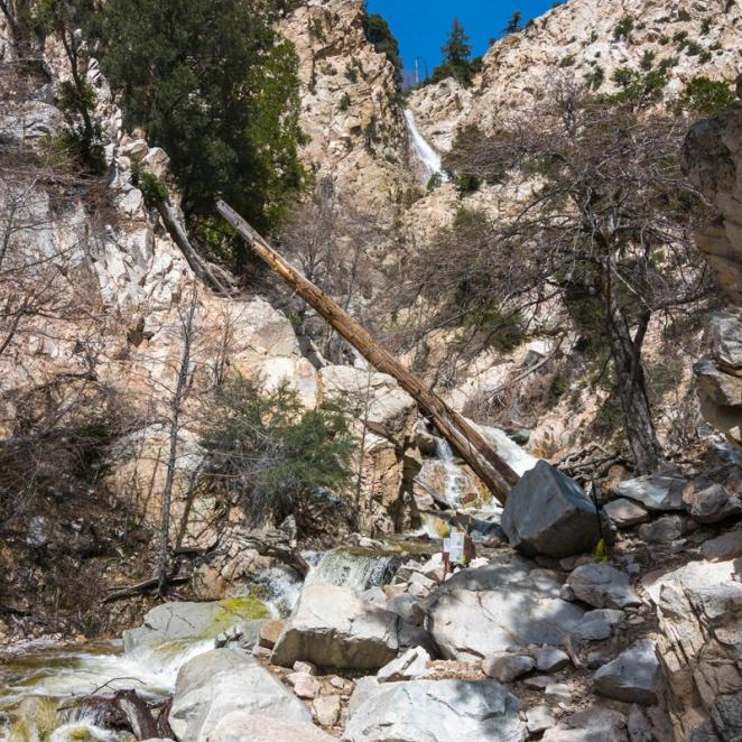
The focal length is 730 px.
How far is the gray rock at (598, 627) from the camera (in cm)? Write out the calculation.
Opposite edges: (574, 627), (618, 626)
True size ≈ 32.6 cm
Size in pixels = sqrt((618 - 574)^2 + (627 - 626)^2) = 44 px
Distance = focal length * true size / size in pixels = 730 * 32.6 / 44 = 540.9 cm
